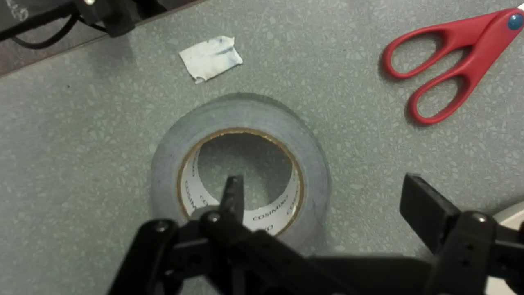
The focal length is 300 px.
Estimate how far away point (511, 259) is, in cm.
11.1
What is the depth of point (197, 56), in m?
0.22
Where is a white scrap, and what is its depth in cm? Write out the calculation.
Location: (211, 59)
Edge pixels: (186, 69), (234, 46)
Size in the image = √((234 - 186)² + (69 - 46)²) = 53 px
Actual size ≈ 3.9 cm
Depth = focal length × actual size / size in the image = 300 × 3.9 / 53 = 22.1 cm
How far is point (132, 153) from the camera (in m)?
0.24
